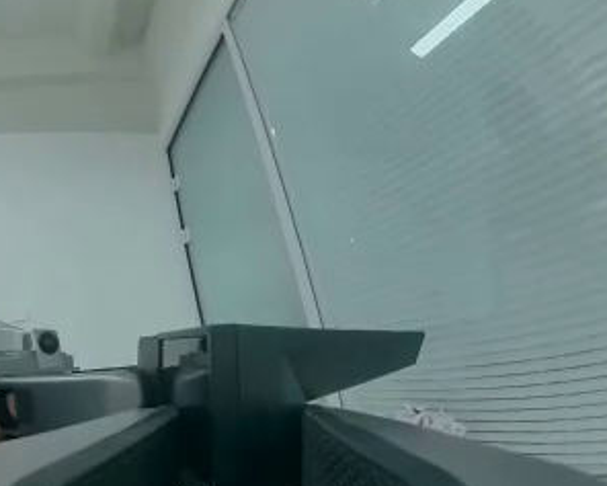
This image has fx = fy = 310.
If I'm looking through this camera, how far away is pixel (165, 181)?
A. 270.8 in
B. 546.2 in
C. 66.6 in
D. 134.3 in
C
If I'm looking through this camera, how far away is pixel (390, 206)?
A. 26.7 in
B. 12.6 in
A
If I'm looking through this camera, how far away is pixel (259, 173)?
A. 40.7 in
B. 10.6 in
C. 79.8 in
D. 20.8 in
A
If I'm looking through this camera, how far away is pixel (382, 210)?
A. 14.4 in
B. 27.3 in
B
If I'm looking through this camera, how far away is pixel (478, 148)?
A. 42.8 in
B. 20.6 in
B
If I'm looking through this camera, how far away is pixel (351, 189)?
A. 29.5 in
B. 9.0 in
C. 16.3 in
A
